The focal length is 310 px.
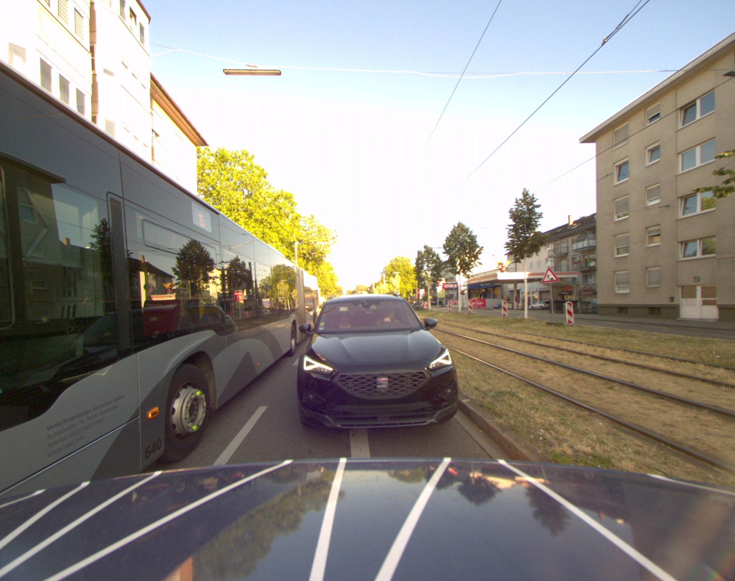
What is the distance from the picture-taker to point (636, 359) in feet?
27.3

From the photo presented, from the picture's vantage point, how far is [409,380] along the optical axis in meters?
3.07

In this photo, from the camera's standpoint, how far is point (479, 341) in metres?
11.9

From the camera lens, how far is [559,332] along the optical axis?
46.4 ft

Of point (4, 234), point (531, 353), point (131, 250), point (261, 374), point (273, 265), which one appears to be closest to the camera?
point (4, 234)

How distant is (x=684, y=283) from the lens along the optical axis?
20.3 meters

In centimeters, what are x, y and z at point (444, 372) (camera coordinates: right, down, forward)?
(82, 90, 339)

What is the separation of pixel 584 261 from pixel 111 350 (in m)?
58.0

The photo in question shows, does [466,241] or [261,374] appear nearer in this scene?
[261,374]

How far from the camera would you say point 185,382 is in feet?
10.3

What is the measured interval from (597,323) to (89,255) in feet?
81.6

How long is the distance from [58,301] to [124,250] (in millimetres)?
598

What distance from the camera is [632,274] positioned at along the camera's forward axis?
23.6 meters

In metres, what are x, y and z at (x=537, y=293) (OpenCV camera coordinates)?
(31.72, 0.83, 61.22)

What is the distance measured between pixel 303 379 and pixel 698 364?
30.6 ft

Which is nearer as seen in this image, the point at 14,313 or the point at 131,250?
the point at 14,313

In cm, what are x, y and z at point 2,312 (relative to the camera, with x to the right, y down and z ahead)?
(-193, 11, 146)

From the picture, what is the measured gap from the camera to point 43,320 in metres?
1.65

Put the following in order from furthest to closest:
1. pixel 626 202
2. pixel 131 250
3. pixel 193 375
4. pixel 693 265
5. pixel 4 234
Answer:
pixel 626 202, pixel 693 265, pixel 193 375, pixel 131 250, pixel 4 234

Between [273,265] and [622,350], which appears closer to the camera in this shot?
[273,265]

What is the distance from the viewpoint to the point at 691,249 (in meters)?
21.0

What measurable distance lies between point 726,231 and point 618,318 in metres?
7.24

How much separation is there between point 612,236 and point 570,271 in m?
22.7
